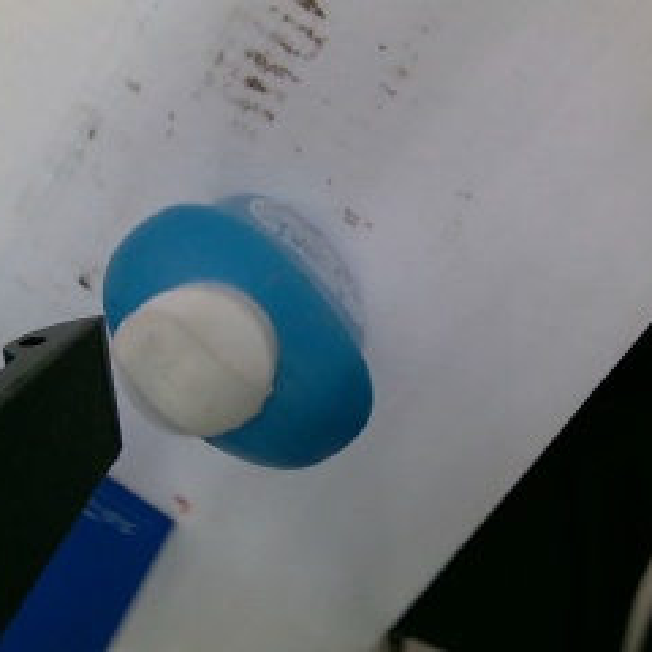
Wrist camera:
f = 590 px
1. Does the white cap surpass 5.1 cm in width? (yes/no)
no
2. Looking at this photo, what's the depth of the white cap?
Around 11.6 cm.
